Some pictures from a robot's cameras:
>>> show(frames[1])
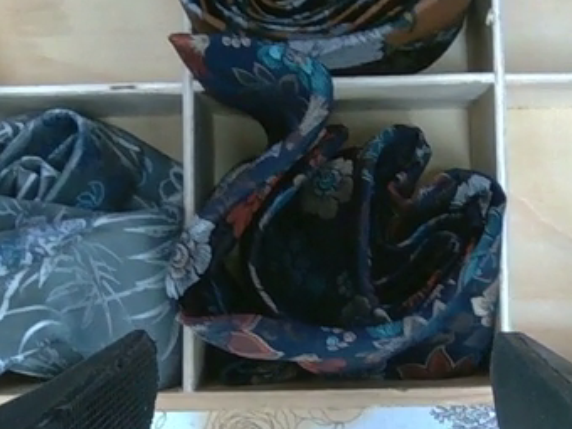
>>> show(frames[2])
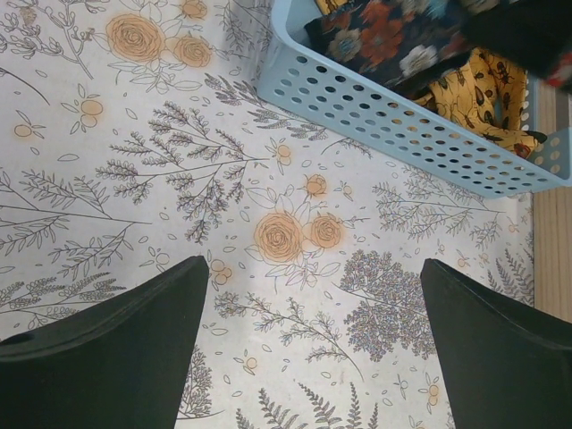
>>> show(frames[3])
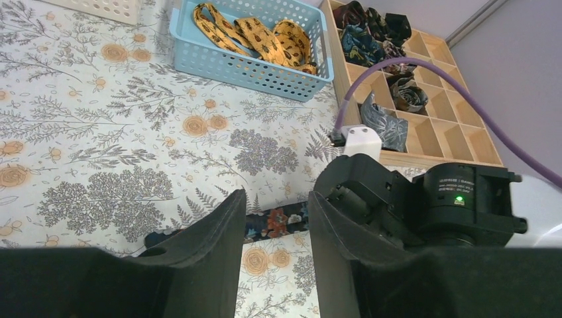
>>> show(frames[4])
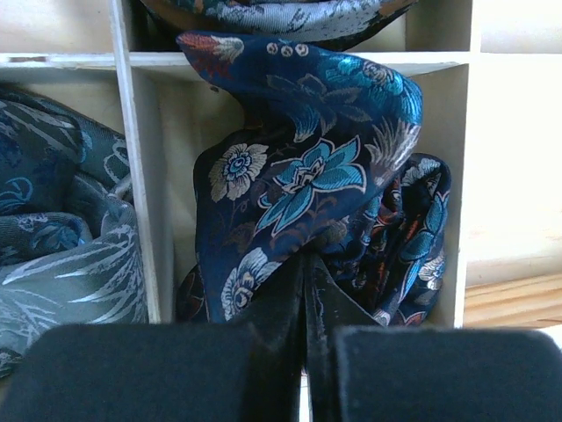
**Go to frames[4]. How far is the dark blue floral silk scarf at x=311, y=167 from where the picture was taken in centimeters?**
10.2 centimeters

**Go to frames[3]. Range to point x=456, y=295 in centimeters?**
3.1 centimeters

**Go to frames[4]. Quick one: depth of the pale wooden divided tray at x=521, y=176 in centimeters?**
19.0 centimeters

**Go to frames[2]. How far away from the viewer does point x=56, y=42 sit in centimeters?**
27.5 centimeters

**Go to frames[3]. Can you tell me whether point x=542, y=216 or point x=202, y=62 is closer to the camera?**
point x=542, y=216

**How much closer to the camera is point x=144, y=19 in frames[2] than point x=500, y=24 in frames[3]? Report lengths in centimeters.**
48.7 centimeters

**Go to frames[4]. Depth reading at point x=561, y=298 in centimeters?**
17.7 centimeters

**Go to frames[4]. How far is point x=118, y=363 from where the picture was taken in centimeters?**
3.3 centimeters

